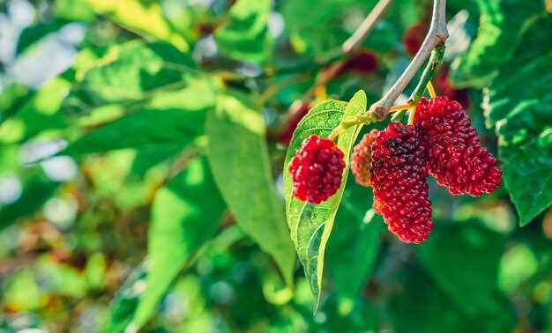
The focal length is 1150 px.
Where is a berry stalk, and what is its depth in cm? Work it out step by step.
Pixel: (424, 80)
Endpoints: (399, 121), (443, 42)
Apparent span = sqrt((443 - 399)**2 + (121 - 42)**2) = 90 px
Physical span ~ 1.8 cm
Distance from the camera = focal length * physical span / apparent span = 1150 * 1.8 / 90 = 23.0 cm
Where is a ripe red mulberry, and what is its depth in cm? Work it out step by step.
Pixel: (401, 182)
Endpoints: (392, 122), (411, 242)
Apparent span = sqrt((411 - 392)**2 + (242 - 122)**2) = 121 px
Physical span ~ 2.5 cm
Distance from the camera = focal length * physical span / apparent span = 1150 * 2.5 / 121 = 23.8 cm
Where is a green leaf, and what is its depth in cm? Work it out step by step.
Pixel: (324, 213)
Endpoints: (314, 310), (333, 100)
Apparent span = sqrt((333 - 314)**2 + (310 - 100)**2) = 211 px
Physical span ~ 4.4 cm
Distance from the camera = focal length * physical span / apparent span = 1150 * 4.4 / 211 = 24.0 cm
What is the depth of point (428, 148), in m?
0.242
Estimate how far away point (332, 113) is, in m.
0.241
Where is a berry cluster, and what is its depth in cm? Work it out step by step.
Pixel: (402, 166)
Endpoints: (293, 180), (496, 159)
Apparent span = sqrt((496 - 293)**2 + (180 - 159)**2) = 204 px
Physical span ~ 4.2 cm
Distance from the camera = focal length * physical span / apparent span = 1150 * 4.2 / 204 = 23.7 cm
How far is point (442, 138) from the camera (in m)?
0.239
